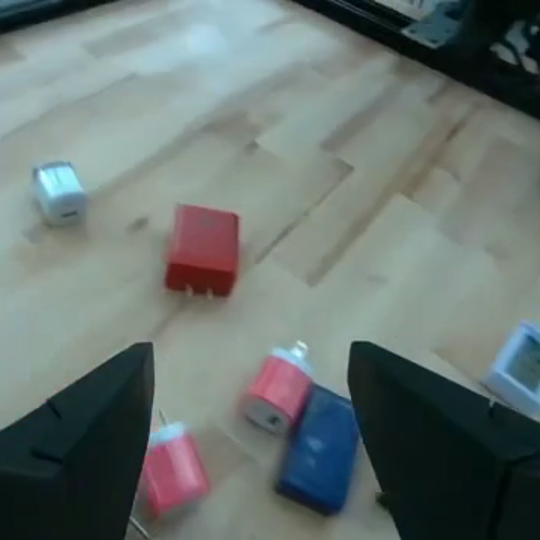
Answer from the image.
Q1. The blue charger relative to the end effector axis, up/down, as seen from the wrist camera, in cm? Round it. Don't use digits.
A1. down by eleven centimetres

Q2. What's the left-right separation from the fingertips to the blue charger, in cm? Round it. Don't use digits.
A2. right by five centimetres

Q3. What is the remaining forward travel for the fingers to reach the blue charger, in cm? Round it. Don't use digits.
A3. eleven centimetres

